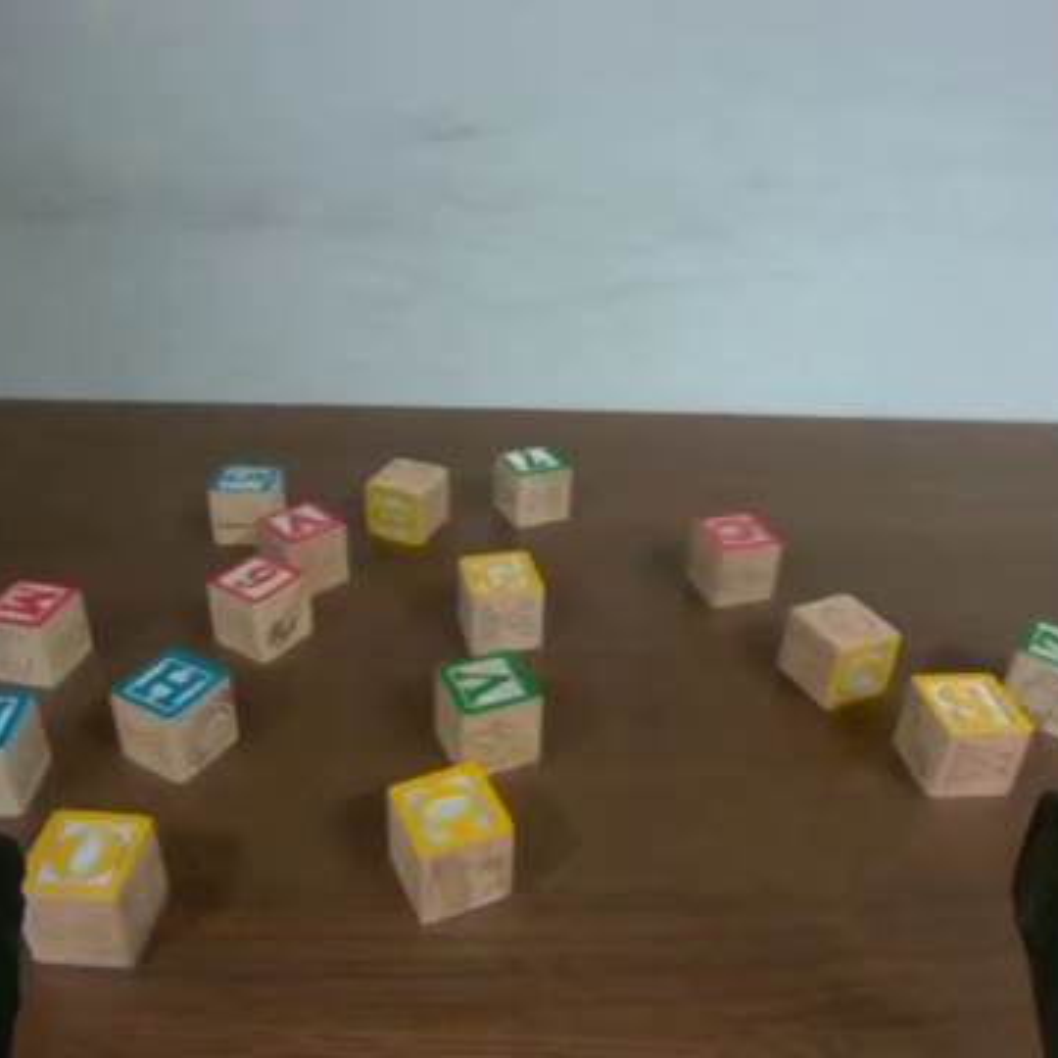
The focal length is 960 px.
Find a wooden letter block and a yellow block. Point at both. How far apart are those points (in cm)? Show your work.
Wooden letter block: pixel (962, 736), depth: about 32.2 cm
Yellow block: pixel (445, 803), depth: about 29.2 cm
Difference across the image: about 17.4 cm
Depth difference = 32.2 - 29.2 = 3.0 cm
Total distance = sqrt(difference across the image^2 + depth difference^2) = sqrt(17.4^2 + 3.0^2) = 17.7 cm
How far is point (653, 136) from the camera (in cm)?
54.5
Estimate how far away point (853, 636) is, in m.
0.367
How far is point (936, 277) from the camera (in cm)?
58.1
